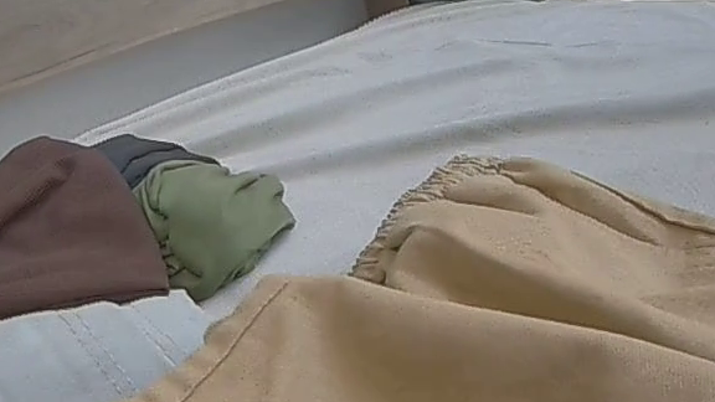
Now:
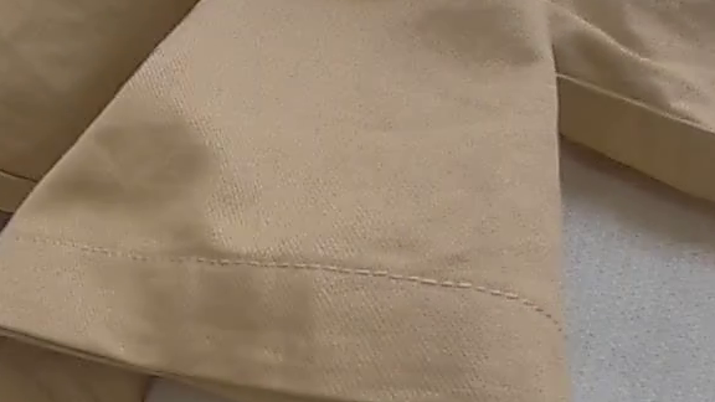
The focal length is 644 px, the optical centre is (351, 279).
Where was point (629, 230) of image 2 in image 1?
out of view
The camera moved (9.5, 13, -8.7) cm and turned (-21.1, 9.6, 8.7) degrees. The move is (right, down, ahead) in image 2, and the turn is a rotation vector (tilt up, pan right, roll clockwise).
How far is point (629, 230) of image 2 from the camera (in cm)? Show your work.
In image 1: out of view, so can't triangulate
Depth: about 15.0 cm
